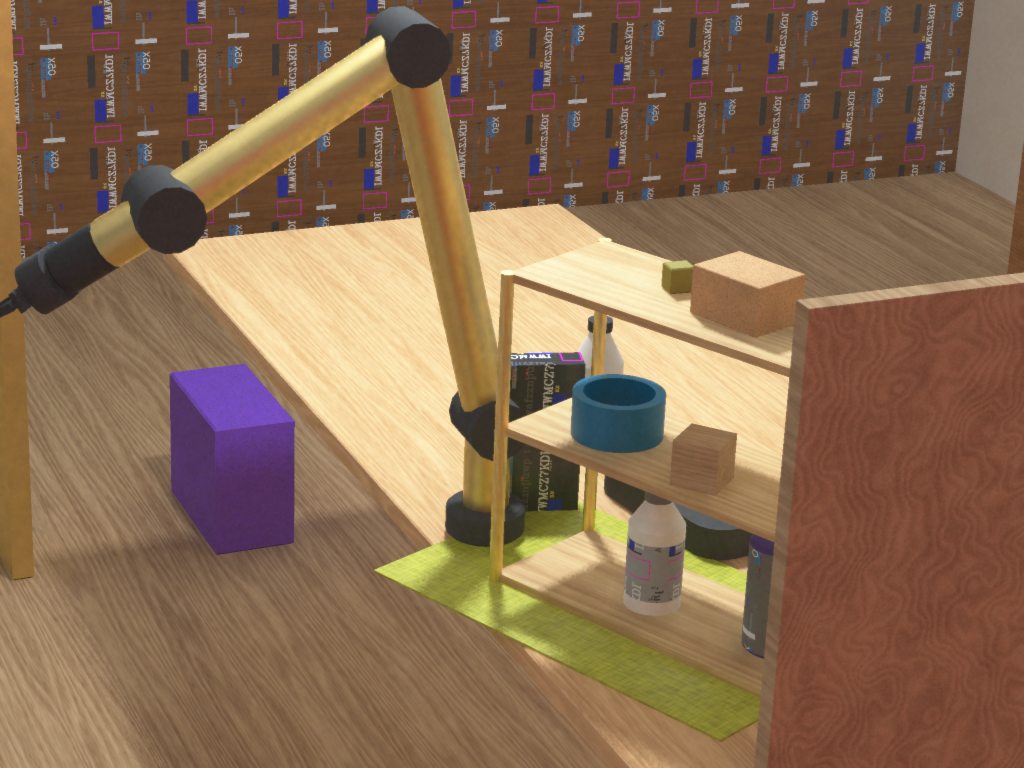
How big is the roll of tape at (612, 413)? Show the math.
Physical span ~ 9.6 cm
Edge pixels: (571, 411), (664, 416)
Span in the image = sqrt((664 - 571)**2 + (416 - 411)**2) = 93 px
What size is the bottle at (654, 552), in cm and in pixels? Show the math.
Physical span ~ 12.7 cm
Edge pixels: (650, 615), (659, 497)
Span in the image = sqrt((659 - 650)**2 + (615 - 497)**2) = 118 px
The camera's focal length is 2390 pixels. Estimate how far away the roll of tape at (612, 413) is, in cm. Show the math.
Distance from the camera = focal length * physical span / span in the image = 2390 * 9.6 / 93 = 246.7 cm
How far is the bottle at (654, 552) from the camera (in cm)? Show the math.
Distance from the camera = focal length * physical span / span in the image = 2390 * 12.7 / 118 = 257.2 cm
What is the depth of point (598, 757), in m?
3.532
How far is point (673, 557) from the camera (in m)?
2.472
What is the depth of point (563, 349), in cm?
321.9
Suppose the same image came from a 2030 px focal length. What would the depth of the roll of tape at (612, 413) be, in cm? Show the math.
Distance from the camera = focal length * physical span / span in the image = 2030 * 9.6 / 93 = 209.5 cm
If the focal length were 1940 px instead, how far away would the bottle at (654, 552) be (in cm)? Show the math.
Distance from the camera = focal length * physical span / span in the image = 1940 * 12.7 / 118 = 208.8 cm
